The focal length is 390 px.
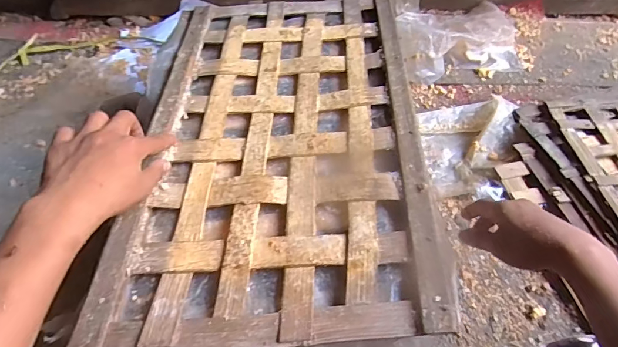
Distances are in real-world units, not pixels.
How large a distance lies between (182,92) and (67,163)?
19.4 cm

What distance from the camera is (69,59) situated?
99.2 cm

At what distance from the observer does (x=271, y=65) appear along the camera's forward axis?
56.8cm

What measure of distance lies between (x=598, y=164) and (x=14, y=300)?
0.797 m

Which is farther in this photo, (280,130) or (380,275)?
(280,130)

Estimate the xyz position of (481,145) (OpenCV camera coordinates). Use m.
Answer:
(0.346, -0.055, 0.747)

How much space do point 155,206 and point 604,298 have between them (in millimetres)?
437

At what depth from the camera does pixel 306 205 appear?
16.77 inches

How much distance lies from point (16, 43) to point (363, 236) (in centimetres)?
105.7

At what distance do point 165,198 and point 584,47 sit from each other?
106.7 centimetres

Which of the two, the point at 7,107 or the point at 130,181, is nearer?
the point at 130,181

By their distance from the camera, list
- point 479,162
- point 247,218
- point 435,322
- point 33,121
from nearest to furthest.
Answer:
1. point 435,322
2. point 247,218
3. point 479,162
4. point 33,121

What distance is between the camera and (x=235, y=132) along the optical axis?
0.521 m

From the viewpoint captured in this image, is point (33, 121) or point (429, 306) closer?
point (429, 306)

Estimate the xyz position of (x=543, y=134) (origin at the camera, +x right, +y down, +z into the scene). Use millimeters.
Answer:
(463, -77, 721)

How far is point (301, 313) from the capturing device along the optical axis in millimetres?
359

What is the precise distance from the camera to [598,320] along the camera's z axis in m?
0.307

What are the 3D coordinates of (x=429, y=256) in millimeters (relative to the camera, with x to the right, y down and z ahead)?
(113, 77, 359)

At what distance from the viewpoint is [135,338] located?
36.9 centimetres

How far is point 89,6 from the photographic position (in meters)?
1.093

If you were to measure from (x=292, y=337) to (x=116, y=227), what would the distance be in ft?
0.710

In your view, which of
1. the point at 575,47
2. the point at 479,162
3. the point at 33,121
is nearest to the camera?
the point at 479,162

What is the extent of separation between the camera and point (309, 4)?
25.75 inches
